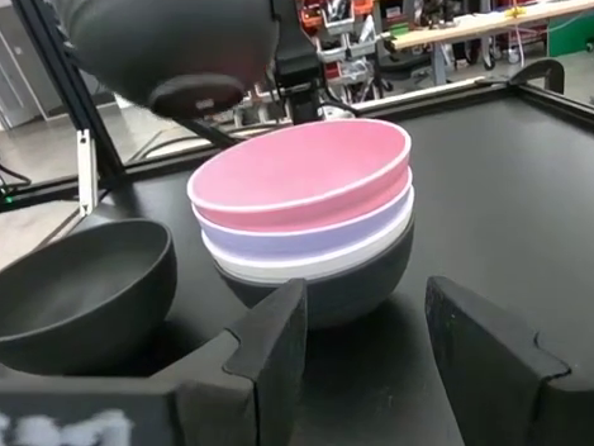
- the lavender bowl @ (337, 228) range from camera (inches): 8.9
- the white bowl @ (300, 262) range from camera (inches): 9.3
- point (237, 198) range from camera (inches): 12.9
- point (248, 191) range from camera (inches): 13.3
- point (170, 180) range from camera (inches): 29.0
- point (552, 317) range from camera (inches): 10.1
